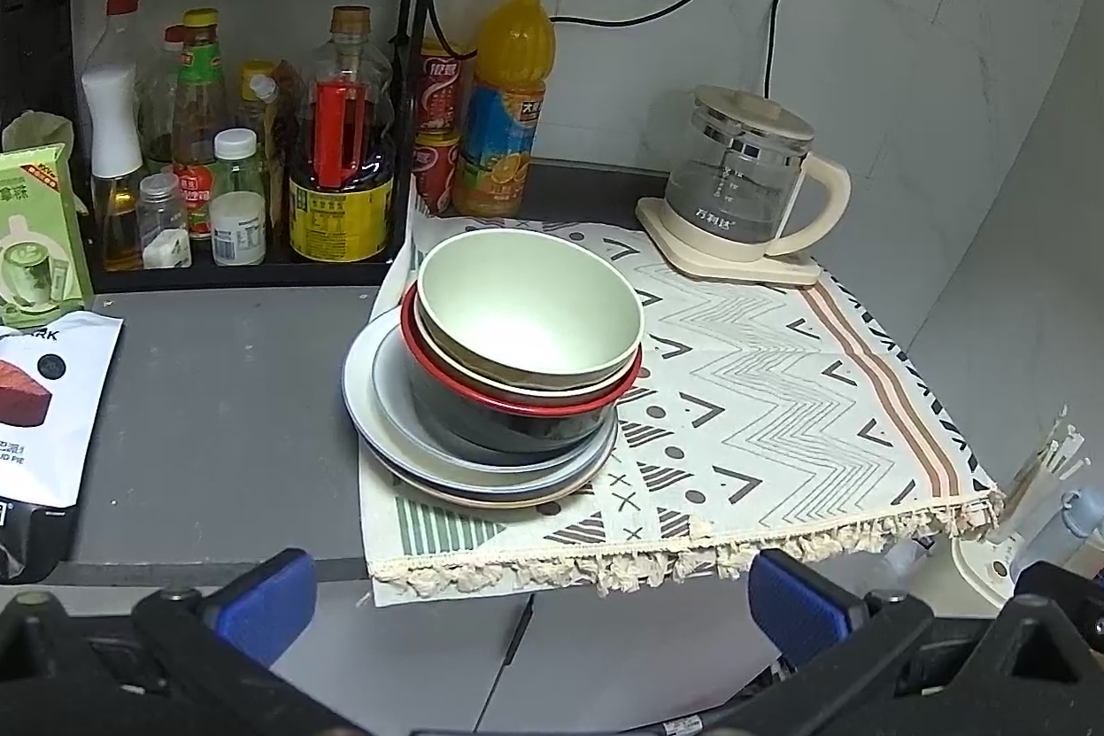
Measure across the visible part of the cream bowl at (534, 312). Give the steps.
Real span ≈ 15.0 cm
Edges: (418, 294), (643, 325)
Span in pixels = √((643 - 418)² + (325 - 294)²) = 227 px
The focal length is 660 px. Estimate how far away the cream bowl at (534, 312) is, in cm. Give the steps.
Depth = focal length · real span / span in pixels = 660 · 15.0 / 227 = 43.6 cm
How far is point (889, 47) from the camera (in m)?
0.77
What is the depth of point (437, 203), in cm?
72.3
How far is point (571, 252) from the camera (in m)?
0.48
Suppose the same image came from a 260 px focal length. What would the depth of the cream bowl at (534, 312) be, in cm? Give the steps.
Depth = focal length · real span / span in pixels = 260 · 15.0 / 227 = 17.2 cm
